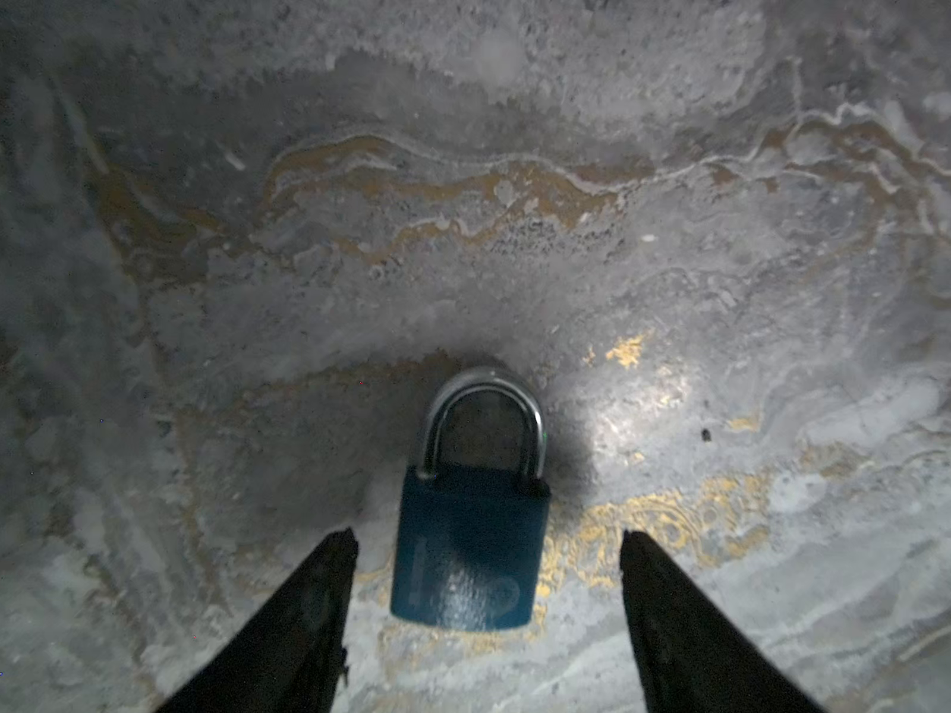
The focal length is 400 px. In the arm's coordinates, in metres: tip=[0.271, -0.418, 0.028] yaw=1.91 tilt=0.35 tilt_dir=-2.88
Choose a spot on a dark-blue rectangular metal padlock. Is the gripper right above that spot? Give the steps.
Dark-blue rectangular metal padlock: pixel (466, 550)
Going straight down, the gripper lands at: (486, 555)
Offset right in the picture ≈ -0.005 m
Offset up in the picture ≈ 0.001 m
Picture right, in the arm's axes = (cos(yaw), sin(yaw)) = (cos(1.91), sin(1.91)) = (-0.333, 0.943)
Picture up, in the arm's axes = (-sin(yaw), cos(yaw)) = (-0.943, -0.333)
Move = offset right · picture right + offset up · picture up = -0.005 · (-0.333, 0.943) + 0.001 · (-0.943, -0.333) = (0.001, -0.005) m
Target = tip + move = (0.271, -0.418) + (0.001, -0.005) = (0.272, -0.423) m
Distance to move = √(0.001² + (-0.005)²) = 0.005 m
Lined up (within 0.02 m)? 0.005 < 0.02, so yes
